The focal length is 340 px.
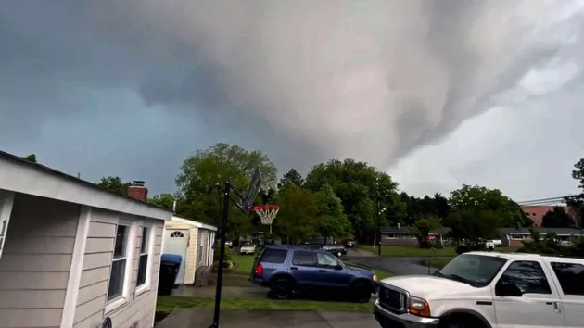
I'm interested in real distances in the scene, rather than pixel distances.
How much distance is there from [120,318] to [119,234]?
4.26 ft

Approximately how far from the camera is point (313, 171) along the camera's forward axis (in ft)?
258

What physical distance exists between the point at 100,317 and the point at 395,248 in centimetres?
6370

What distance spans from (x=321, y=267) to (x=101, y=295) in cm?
921

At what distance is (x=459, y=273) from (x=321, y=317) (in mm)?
3806

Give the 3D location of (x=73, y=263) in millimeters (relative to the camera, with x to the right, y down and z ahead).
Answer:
(-2472, 1128, 3889)

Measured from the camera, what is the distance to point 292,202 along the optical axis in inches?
1754

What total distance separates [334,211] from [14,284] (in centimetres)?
5482

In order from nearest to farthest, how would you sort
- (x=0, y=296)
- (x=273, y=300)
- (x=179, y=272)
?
(x=0, y=296) → (x=273, y=300) → (x=179, y=272)

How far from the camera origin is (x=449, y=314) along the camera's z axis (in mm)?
5562

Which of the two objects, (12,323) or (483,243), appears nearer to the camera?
(12,323)

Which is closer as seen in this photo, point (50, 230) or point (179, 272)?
point (50, 230)

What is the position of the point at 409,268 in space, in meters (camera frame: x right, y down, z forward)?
(9.76, 8.68, 28.58)

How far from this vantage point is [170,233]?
51.1 ft

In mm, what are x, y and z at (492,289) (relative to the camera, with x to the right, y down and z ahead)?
(3392, 2123, 5805)

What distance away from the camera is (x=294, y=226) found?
43.3 meters

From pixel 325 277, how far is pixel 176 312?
18.9ft

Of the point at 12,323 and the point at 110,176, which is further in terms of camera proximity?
the point at 110,176

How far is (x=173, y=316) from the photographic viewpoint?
833cm

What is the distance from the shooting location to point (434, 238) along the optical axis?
68.3 m

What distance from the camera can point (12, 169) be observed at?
2432 millimetres

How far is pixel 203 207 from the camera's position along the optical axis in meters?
37.1

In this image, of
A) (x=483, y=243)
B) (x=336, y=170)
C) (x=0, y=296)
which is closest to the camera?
(x=0, y=296)
